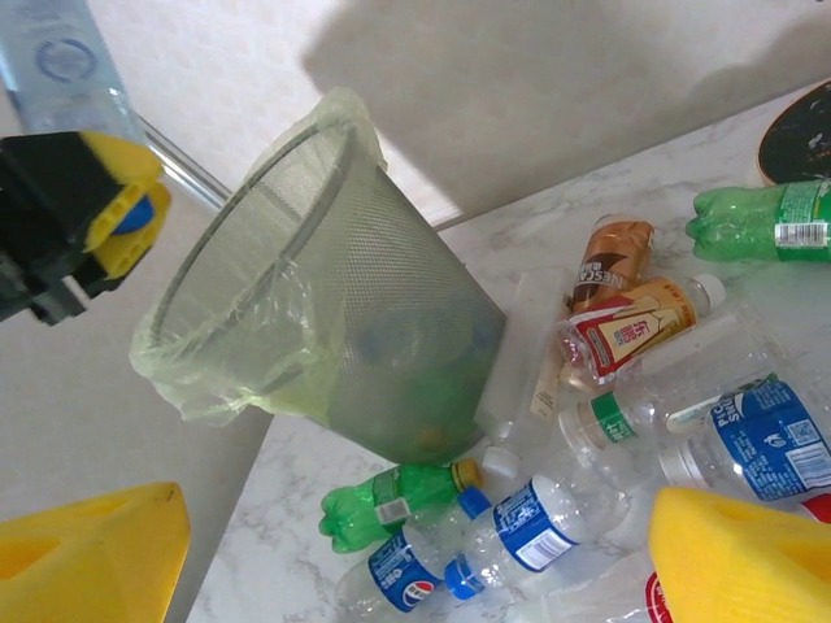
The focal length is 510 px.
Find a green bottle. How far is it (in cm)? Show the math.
Position in the image: (777, 223)
Edges: (758, 188), (758, 258)
Span in pixels = 258 − 188 = 70 px
Real span ≈ 5.4 cm
Depth = focal length × real span ÷ span in pixels = 510 × 5.4 ÷ 70 = 39.3 cm
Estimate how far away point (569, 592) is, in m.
0.361
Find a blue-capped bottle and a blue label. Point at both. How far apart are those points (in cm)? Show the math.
Blue-capped bottle: at (382, 589), depth ≈ 42.0 cm
Blue label: at (769, 434), depth ≈ 29.2 cm
Gap in the image plane ≈ 28.1 cm
Depth gap = 42.0 − 29.2 = 12.8 cm
Straight-line distance = √(gap in the image plane² + depth gap²) = √(28.1² + 12.8²) = 30.9 cm
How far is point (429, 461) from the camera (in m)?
0.511
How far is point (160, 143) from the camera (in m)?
0.819
